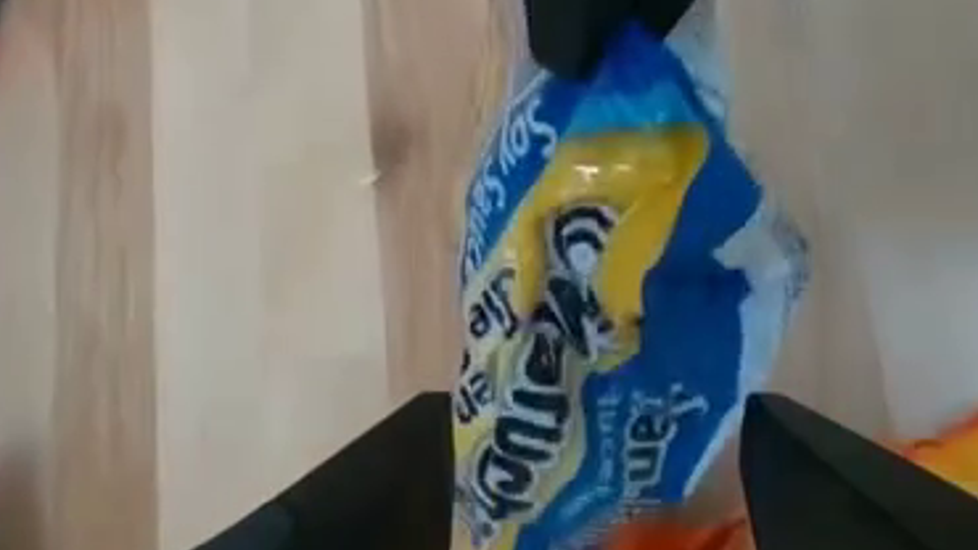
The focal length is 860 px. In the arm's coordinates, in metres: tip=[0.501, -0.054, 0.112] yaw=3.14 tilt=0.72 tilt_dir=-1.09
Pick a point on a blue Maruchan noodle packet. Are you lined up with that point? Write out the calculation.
Blue Maruchan noodle packet: at (598, 321)
Where the gripper would land, going straight down: (634, 439)
Offset right in the picture ≈ -0.002 m
Offset up in the picture ≈ 0.015 m
Picture right, in the arm's axes = (cos(yaw), sin(yaw)) = (cos(3.14), sin(3.14)) = (-1.000, 0.002)
Picture up, in the arm's axes = (-sin(yaw), cos(yaw)) = (-0.002, -1.000)
Move = offset right × picture right + offset up × picture up = -0.002 × (-1.000, 0.002) + 0.015 × (-0.002, -1.000) = (0.002, -0.015) m
Target = tip + move = (0.501, -0.054) + (0.002, -0.015) = (0.503, -0.069) m
Length of the move = √(0.002² + (-0.015)²) = 0.015 m
Lined up (within 0.02 m)? 0.015 < 0.02, so yes
